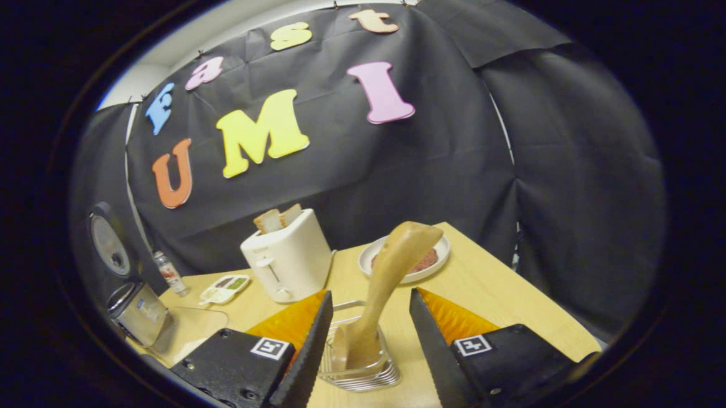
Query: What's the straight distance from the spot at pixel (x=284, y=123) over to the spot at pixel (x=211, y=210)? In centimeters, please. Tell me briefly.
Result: 46.0 centimetres or so.
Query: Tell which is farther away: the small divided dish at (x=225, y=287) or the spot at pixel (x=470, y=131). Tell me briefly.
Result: That would be the spot at pixel (x=470, y=131).
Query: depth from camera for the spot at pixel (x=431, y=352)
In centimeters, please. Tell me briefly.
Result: Roughly 7.4 centimetres.
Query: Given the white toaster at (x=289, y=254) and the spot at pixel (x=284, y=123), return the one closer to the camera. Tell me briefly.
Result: The white toaster at (x=289, y=254) is closer to the camera.
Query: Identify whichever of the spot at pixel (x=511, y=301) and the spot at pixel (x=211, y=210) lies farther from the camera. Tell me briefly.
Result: The spot at pixel (x=211, y=210), I'd say.
